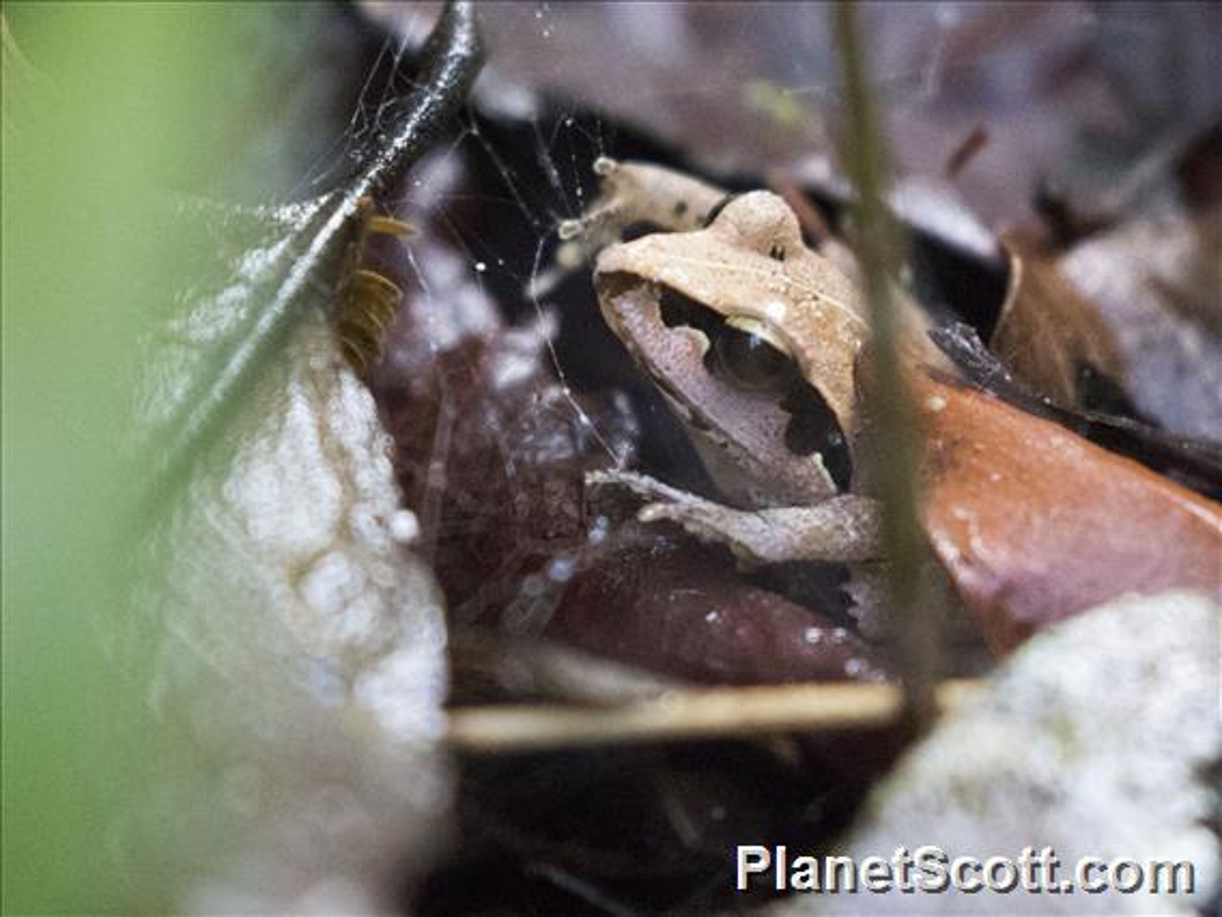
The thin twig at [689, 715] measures 2 mm across.
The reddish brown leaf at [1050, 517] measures 16 mm across.
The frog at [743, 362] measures 21 mm across.
